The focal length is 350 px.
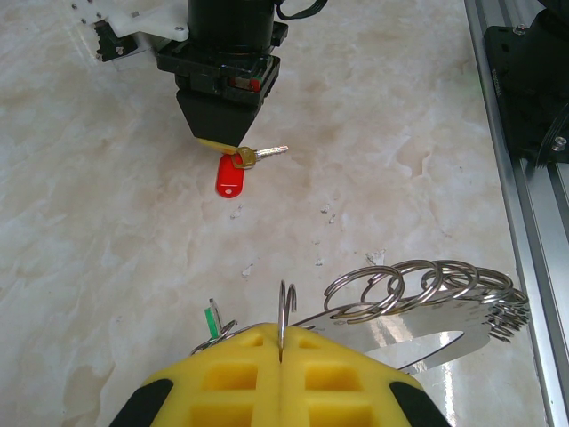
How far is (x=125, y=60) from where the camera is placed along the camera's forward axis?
24.9 centimetres

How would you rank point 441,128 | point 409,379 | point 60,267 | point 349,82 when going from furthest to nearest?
point 349,82, point 441,128, point 60,267, point 409,379

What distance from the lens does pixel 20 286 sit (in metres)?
0.255

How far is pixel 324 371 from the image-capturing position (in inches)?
2.86

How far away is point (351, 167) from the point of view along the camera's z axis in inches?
12.15

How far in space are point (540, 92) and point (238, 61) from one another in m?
0.299

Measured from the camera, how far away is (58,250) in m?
0.271

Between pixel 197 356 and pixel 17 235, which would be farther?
pixel 17 235

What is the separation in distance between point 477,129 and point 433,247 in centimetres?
14.4

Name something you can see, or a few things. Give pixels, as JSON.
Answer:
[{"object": "keyring", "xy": [428, 294]}]

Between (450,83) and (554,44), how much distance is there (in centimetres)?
8.9

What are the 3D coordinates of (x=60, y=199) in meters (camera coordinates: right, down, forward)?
(-0.186, -0.014, 0.297)

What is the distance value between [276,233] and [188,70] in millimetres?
131

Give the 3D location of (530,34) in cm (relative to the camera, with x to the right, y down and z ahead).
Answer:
(23.3, -16.8, 32.0)

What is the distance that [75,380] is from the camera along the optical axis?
220 mm

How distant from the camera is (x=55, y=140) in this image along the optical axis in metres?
0.335

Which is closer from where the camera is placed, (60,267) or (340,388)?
(340,388)

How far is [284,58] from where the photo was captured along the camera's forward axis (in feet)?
1.300
